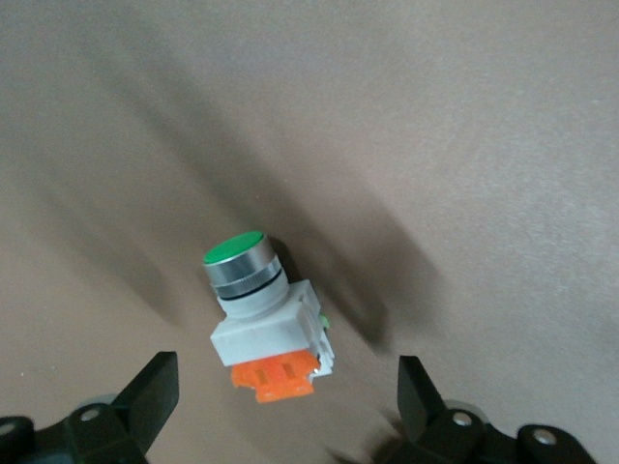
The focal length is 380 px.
Question: my fingertips and the green-capped button @ (261,314), less than 30 millimetres apart? Yes or no?
Answer: No.

